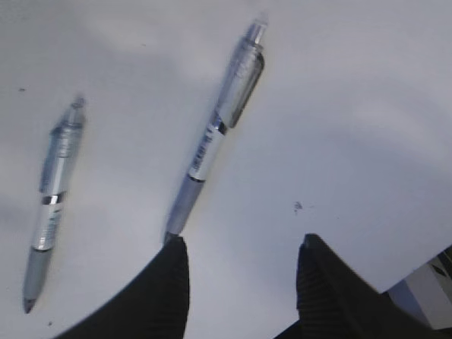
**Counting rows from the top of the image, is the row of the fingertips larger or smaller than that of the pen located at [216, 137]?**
larger

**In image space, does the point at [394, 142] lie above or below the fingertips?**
above

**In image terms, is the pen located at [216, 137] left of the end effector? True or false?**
true

